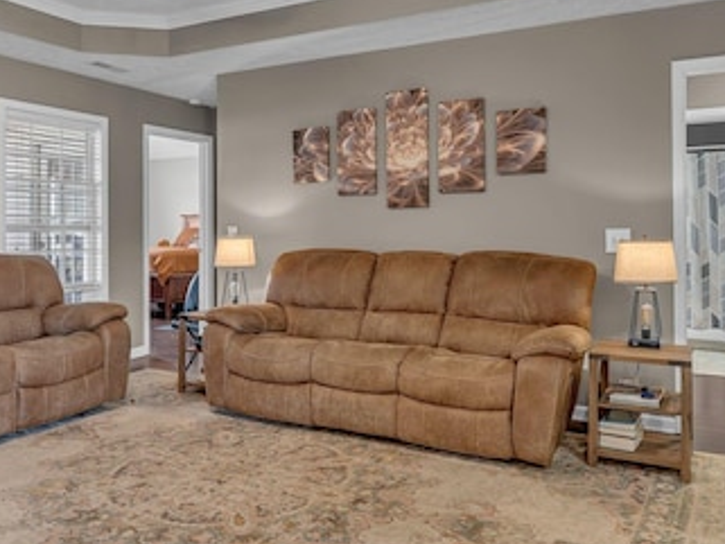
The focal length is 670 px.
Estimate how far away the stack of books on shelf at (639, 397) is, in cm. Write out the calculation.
Endpoints: (605, 392), (664, 400)
True size ≈ 29.9 cm
Size in pixels = √((664 - 605)² + (400 - 392)²) = 60 px
Distance = focal length × true size / size in pixels = 670 × 29.9 / 60 = 333.9 cm
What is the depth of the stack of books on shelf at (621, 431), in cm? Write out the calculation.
Endpoints: (598, 430), (643, 430)
True size ≈ 22.9 cm
Size in pixels = 643 - 598 = 45 px
Distance = focal length × true size / size in pixels = 670 × 22.9 / 45 = 341.0 cm
